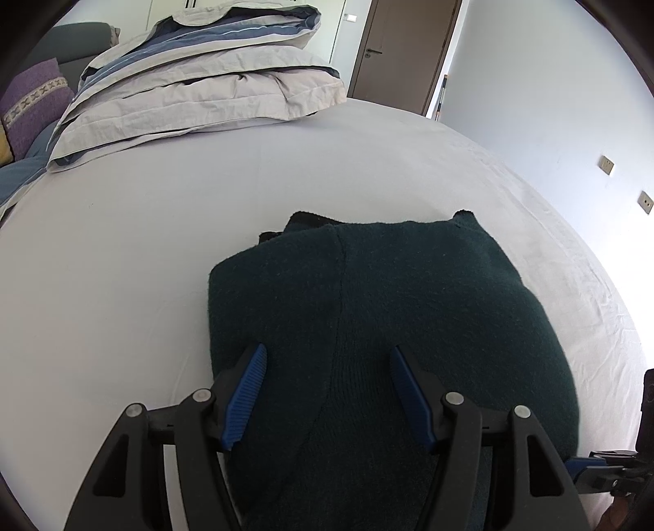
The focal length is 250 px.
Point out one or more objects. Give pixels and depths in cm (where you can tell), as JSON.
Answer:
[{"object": "brown door", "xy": [401, 49]}, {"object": "white bed sheet", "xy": [143, 245], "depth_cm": 17.3}, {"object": "dark green knitted sweater", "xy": [388, 286], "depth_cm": 14.0}]

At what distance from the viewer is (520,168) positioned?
1267mm

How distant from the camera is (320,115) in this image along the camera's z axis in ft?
1.849

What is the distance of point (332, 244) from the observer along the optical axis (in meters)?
0.152

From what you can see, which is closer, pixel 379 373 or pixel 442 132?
pixel 379 373

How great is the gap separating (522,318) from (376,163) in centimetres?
32.9

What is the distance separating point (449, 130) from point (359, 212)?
1.092m

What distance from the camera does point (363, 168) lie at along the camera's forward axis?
34.6 centimetres

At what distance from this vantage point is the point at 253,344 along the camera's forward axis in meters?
0.106

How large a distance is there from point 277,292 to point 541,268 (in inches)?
15.37

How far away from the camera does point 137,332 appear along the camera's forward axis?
125mm

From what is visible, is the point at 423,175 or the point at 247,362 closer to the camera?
the point at 247,362

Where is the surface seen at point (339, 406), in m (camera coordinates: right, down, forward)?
(0.005, 0.055, 0.100)

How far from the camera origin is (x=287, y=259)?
144 mm

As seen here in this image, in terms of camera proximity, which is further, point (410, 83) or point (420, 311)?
point (410, 83)

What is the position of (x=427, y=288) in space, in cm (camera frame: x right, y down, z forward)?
(6.0, 0.4, 14.1)

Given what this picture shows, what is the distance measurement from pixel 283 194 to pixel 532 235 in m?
0.443

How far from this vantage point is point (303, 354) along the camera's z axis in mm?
113
